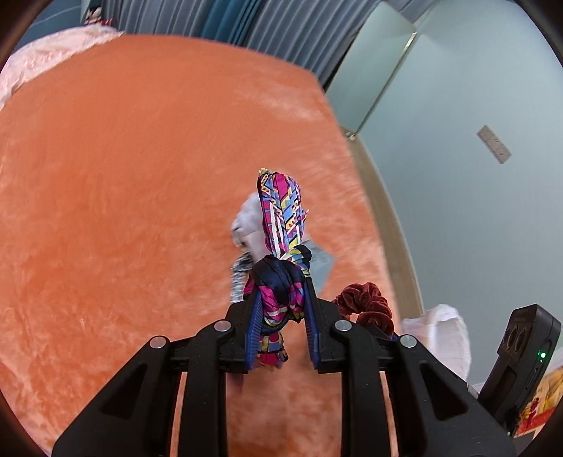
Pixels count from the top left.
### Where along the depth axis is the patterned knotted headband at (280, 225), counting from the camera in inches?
About 6 inches from the camera.

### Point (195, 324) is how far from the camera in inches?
The depth is 8 inches.

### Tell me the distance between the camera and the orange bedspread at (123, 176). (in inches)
Depth: 11 inches.

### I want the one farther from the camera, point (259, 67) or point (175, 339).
Farther: point (259, 67)

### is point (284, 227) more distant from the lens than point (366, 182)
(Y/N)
N

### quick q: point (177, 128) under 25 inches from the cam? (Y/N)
Y

